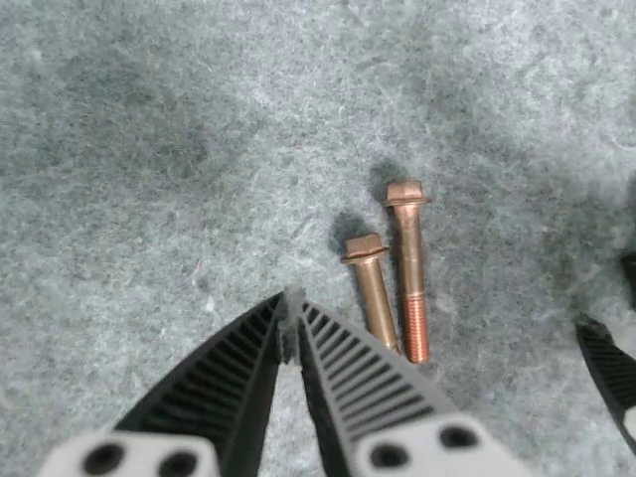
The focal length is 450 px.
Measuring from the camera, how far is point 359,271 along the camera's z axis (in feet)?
0.589

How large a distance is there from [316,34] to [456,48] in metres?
0.062

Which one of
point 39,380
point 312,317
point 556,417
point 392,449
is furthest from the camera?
point 556,417

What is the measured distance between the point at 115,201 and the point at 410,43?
14.1 cm

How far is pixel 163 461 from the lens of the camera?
0.069m

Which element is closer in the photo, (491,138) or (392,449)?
(392,449)

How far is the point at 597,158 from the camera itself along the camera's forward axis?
20.2 cm

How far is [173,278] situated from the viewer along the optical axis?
181 mm

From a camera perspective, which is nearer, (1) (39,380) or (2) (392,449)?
(2) (392,449)

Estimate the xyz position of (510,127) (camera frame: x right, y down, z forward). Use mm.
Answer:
(85, -49, 198)

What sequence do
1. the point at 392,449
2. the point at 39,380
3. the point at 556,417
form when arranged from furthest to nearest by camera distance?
the point at 556,417 → the point at 39,380 → the point at 392,449

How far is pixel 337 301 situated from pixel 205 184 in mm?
73

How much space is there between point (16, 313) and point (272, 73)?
141mm

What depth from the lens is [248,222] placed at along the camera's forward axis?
18.5 centimetres

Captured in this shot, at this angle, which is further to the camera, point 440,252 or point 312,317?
point 440,252

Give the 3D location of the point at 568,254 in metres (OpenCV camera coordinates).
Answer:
(0.111, 0.007, 0.198)

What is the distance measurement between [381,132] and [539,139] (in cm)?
7.1

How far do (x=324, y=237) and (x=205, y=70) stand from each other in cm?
8.5

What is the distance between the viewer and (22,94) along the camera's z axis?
0.180 meters

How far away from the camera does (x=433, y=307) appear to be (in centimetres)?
19.1

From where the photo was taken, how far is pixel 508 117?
198 mm

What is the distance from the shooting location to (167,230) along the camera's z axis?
7.18 inches

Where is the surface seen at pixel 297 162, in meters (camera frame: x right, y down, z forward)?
(-0.008, -0.032, 0.189)
